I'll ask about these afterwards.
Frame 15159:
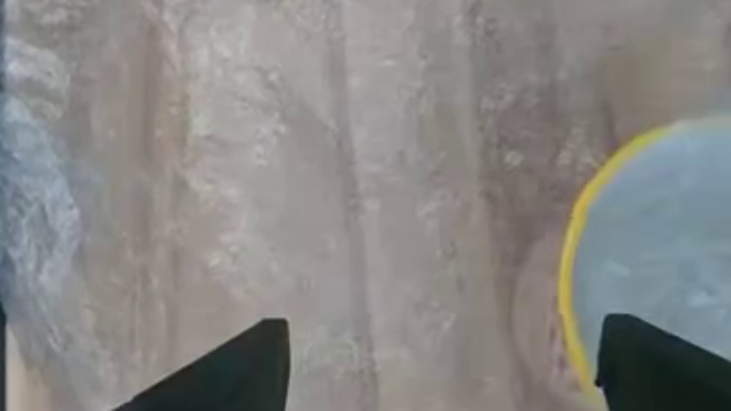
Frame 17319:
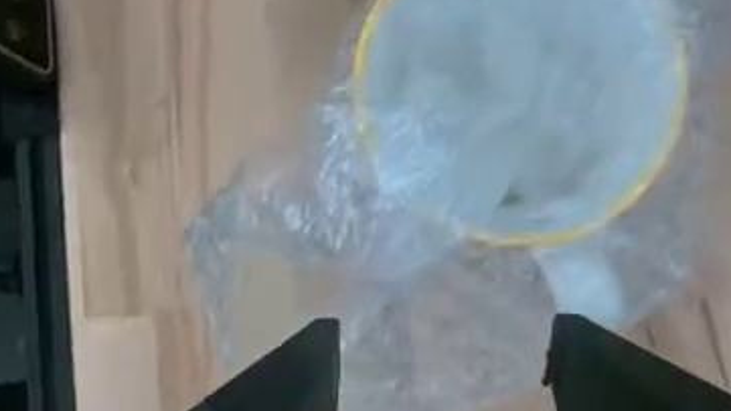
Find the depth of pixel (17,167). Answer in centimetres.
29.6cm
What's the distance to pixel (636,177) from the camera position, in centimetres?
16.4cm
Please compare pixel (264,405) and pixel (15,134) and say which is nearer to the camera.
Pixel (264,405)
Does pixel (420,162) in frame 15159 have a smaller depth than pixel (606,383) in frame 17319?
No
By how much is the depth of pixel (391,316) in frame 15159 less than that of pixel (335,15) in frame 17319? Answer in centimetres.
3.9cm
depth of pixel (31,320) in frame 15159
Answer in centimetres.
26.2cm
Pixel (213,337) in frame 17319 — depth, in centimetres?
26.4cm
